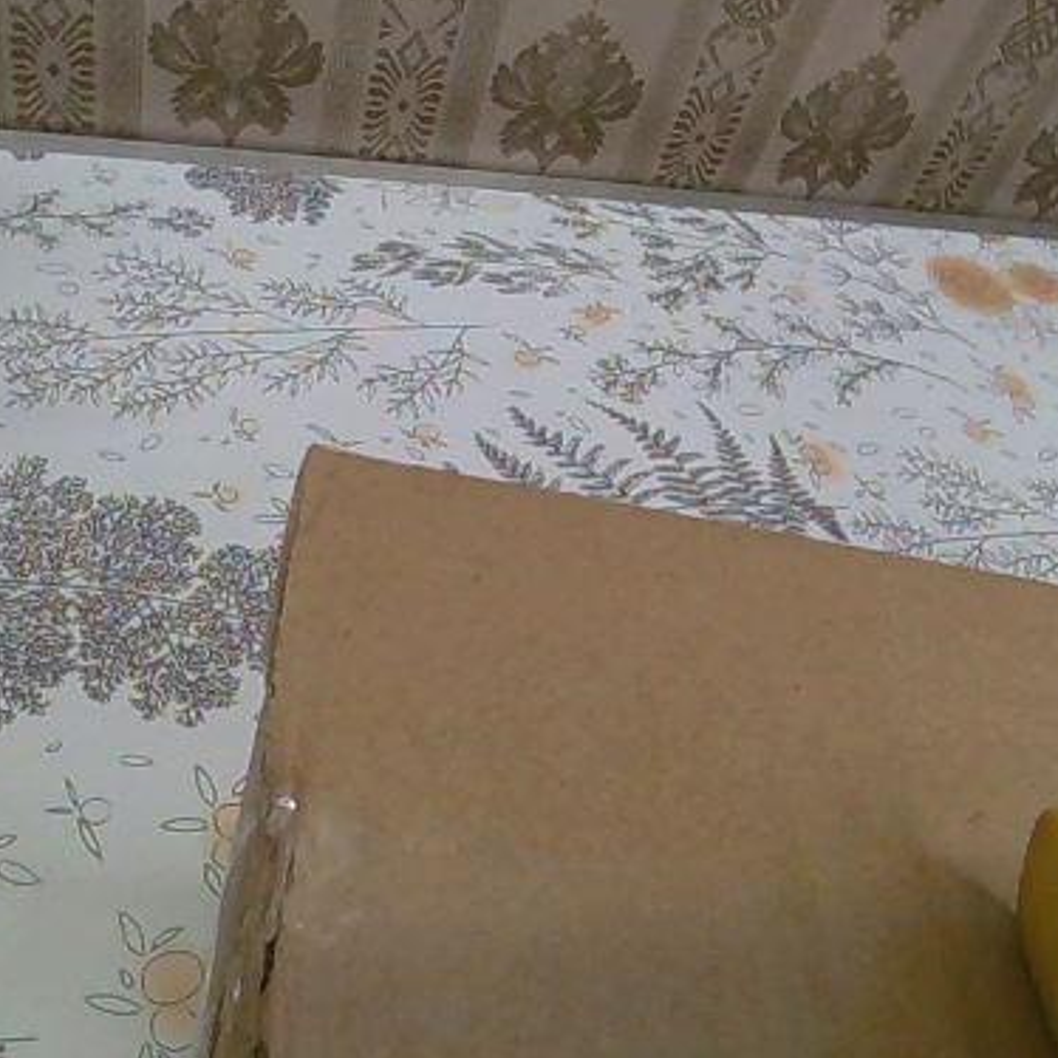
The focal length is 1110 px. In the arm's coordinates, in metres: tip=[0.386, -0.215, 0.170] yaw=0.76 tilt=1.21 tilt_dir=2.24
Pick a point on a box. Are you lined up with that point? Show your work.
Box: at (635, 830)
Going straight down, the gripper lands at: (455, 880)
Gap right in the picture ≈ 0.014 m
Gap up in the picture ≈ 0.003 m
Picture right, in the arm's axes = (cos(yaw), sin(yaw)) = (cos(0.76), sin(0.76)) = (0.725, 0.689)
Picture up, in the arm's axes = (-sin(yaw), cos(yaw)) = (-0.689, 0.725)
Move = gap right × picture right + gap up × picture up = 0.014 × (0.725, 0.689) + 0.003 × (-0.689, 0.725) = (0.008, 0.012) m
New position = tip + move = (0.386, -0.215) + (0.008, 0.012) = (0.394, -0.203) m
Length of the move = √(0.008² + 0.012²) = 0.014 m
Lined up (within 0.02 m)? 0.014 < 0.02, so yes
